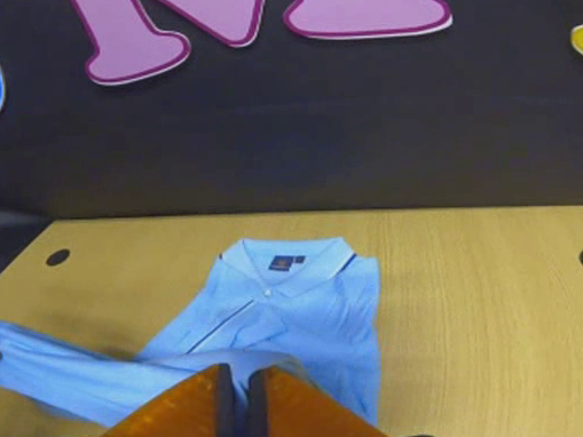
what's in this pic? A light blue collared shirt lies partly folded on a wood-grain table with orange and black gripper fingers in front of it, and behind is a dark backdrop with pink letter-like shapes.
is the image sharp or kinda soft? It's a bit soft and low-res, though the main shapes are still easy to make out.
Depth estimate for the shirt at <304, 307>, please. approximately 16.2 inches
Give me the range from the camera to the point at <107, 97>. approximately 14.9 inches
